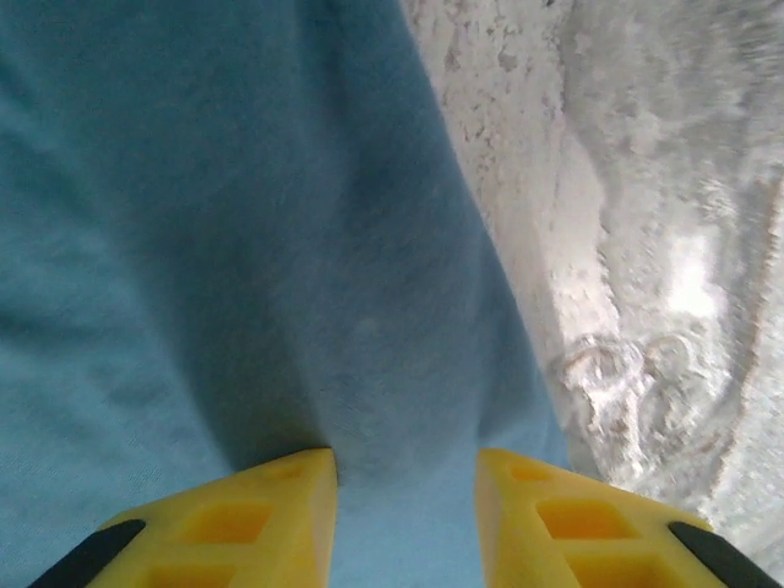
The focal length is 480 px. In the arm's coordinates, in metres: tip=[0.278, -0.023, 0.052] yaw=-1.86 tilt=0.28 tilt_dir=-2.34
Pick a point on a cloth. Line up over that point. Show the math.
Cloth: pixel (251, 275)
Where the gripper would land: (380, 396)
Gap right in the picture: about -0.023 m
Gap up in the picture: about 0.035 m
Picture right, in the arm's axes = (cos(yaw), sin(yaw)) = (cos(-1.86), sin(-1.86)) = (-0.285, -0.958)
Picture up, in the arm's axes = (-sin(yaw), cos(yaw)) = (0.958, -0.285)
Move = gap right * picture right + gap up * picture up = -0.023 * (-0.285, -0.958) + 0.035 * (0.958, -0.285) = (0.040, 0.012) m
New position = tip + move = (0.278, -0.023) + (0.040, 0.012) = (0.318, -0.011) m
Length of the move = sqrt(0.040^2 + 0.012^2) = 0.042 m
Lined up already (within 0.02 m)? 0.042 >= 0.02, so no
